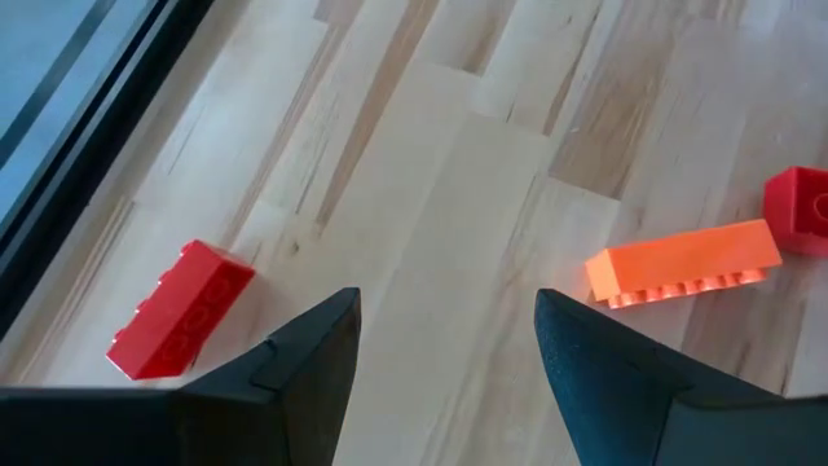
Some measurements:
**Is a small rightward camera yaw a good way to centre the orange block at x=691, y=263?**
Yes.

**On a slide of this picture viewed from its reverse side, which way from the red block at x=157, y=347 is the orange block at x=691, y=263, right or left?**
Left.

